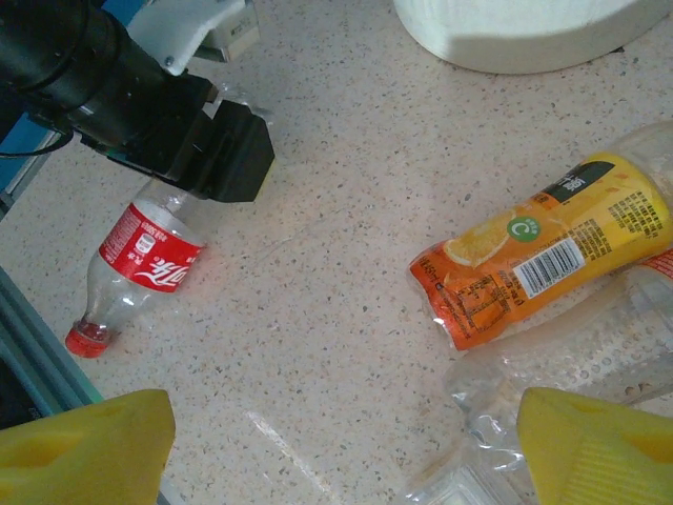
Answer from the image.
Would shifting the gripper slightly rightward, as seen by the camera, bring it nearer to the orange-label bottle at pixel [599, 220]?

yes

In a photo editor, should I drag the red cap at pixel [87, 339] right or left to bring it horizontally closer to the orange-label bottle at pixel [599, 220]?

right

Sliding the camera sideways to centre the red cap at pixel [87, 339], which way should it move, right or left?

left

